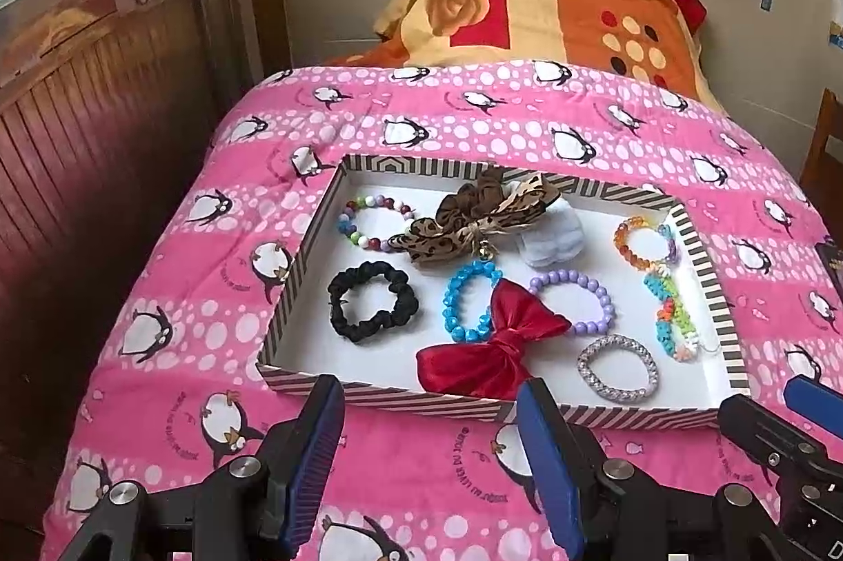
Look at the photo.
With y measured upward from the image's bottom edge, is the y of the red bow at (470,370) greater than the y of the black scrunchie? no
If the items were numbered upward starting from the bottom of the picture, which of the red bow at (470,370) or the black scrunchie gets the smaller number? the red bow
